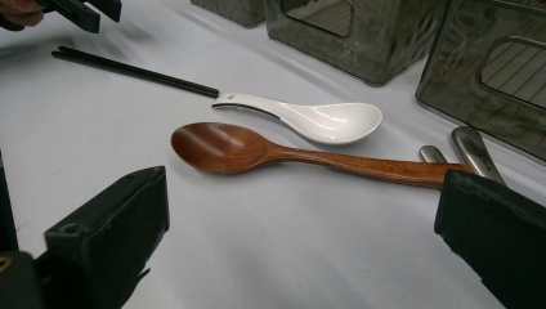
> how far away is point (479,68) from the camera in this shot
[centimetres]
16.4
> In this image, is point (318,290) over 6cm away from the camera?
yes
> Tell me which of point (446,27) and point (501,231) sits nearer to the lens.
point (501,231)
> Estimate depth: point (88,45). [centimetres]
34.8
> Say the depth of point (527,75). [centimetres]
21.6
